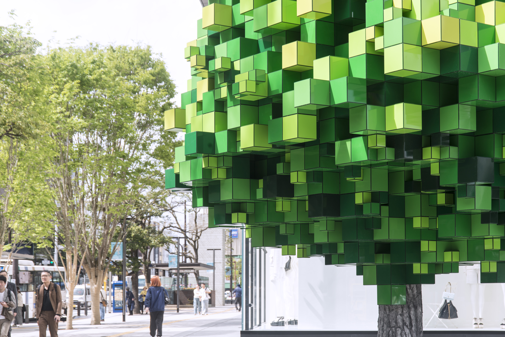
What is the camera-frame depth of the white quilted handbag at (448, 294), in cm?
1775.0
